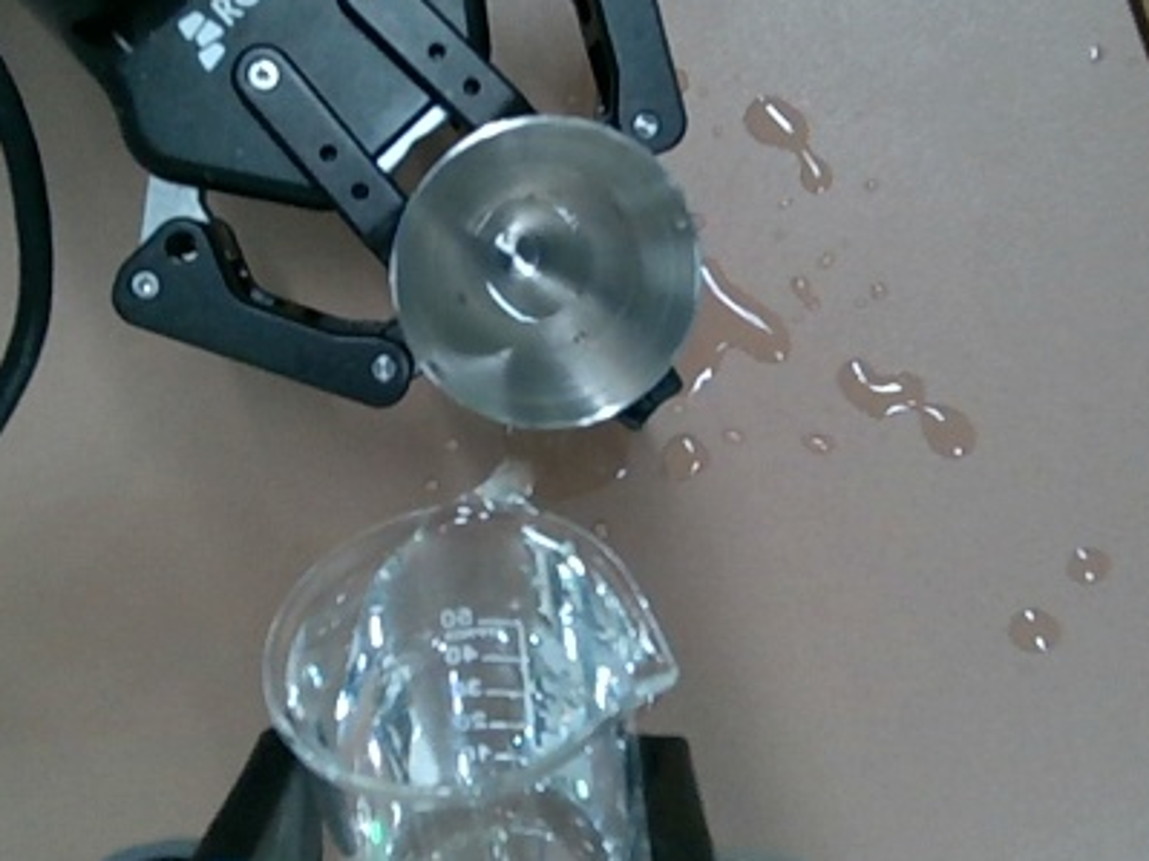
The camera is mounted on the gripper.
For a two-finger grasp, how wide is the silver disc located at column 548, row 260?
A) 3.7 cm
B) 2.5 cm
-> A
Estimate how far from the lens the silver disc located at column 548, row 260 is.
A) 6.2 cm
B) 13.5 cm
-> B
